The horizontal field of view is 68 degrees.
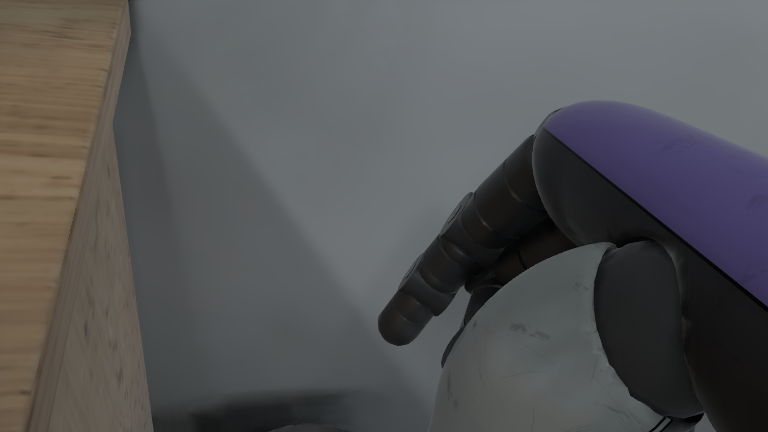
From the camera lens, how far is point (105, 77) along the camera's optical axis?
9.83 inches

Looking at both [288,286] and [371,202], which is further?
[288,286]

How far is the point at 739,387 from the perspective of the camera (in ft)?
0.31

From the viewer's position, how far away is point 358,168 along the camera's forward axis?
426mm

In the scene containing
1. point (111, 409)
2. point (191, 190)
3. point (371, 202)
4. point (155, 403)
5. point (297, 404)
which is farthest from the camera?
point (297, 404)

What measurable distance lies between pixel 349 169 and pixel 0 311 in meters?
0.28

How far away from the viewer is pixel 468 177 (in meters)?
0.46

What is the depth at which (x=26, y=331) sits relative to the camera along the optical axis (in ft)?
0.54

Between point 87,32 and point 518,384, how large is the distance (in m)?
0.25

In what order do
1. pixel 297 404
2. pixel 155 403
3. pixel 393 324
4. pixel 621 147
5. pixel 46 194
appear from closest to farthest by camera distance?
pixel 621 147 < pixel 46 194 < pixel 393 324 < pixel 155 403 < pixel 297 404

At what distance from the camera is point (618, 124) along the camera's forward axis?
0.538 ft

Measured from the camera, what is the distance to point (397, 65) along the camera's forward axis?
1.197 ft

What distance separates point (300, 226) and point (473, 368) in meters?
0.34

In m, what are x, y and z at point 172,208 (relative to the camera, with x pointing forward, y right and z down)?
(0.423, -0.157, -0.006)

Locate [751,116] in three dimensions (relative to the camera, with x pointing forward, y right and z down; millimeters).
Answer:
(462, 298, -81)

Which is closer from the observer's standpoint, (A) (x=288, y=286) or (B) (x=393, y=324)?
(B) (x=393, y=324)

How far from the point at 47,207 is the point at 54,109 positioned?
54 millimetres

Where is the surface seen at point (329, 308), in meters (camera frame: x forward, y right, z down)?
(0.560, -0.054, 0.091)

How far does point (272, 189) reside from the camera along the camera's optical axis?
427 millimetres

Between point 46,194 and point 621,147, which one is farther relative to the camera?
point 46,194

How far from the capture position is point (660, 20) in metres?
0.38

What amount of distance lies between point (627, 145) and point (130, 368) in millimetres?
391

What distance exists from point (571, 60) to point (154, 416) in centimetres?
58.9
